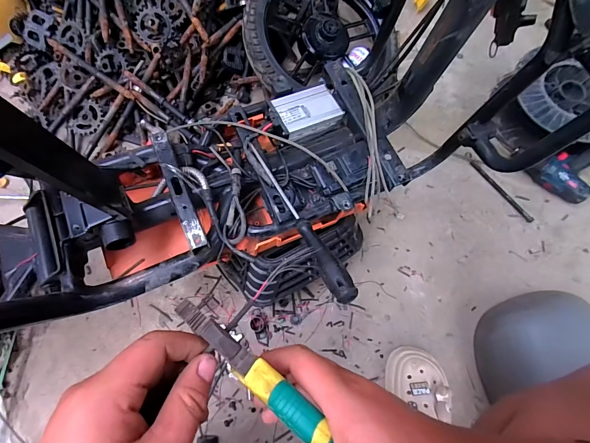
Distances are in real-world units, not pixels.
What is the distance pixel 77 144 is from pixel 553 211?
1.22 metres

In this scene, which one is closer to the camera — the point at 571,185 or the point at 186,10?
the point at 186,10

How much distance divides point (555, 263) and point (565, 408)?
67.4 centimetres

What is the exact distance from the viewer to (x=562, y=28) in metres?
0.30

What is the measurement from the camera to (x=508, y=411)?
34.9 centimetres

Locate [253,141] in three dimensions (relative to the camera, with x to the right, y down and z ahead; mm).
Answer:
(-64, -122, 501)

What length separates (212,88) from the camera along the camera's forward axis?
0.85 meters

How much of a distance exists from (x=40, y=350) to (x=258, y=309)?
1.522 feet

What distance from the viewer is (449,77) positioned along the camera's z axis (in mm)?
946

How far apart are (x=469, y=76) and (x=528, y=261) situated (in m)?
0.52

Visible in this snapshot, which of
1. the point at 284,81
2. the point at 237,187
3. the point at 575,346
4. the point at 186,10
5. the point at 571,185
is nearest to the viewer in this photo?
the point at 237,187

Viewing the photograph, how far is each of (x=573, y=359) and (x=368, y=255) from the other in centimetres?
40.4

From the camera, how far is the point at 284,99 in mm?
525

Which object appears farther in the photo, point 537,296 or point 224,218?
point 537,296

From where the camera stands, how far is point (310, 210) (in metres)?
0.49

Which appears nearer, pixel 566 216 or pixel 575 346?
pixel 575 346

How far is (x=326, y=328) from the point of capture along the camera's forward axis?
726mm

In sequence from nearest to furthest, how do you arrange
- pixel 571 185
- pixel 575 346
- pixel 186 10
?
pixel 575 346 < pixel 186 10 < pixel 571 185

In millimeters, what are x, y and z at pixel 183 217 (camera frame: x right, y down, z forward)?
(-152, -6, 438)

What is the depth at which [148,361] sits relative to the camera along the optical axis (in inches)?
7.17

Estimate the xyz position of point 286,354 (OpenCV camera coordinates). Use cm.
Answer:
(-0.7, 9.6, 24.1)

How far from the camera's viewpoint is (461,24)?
14.54 inches

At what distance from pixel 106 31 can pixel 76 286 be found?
2.267 feet
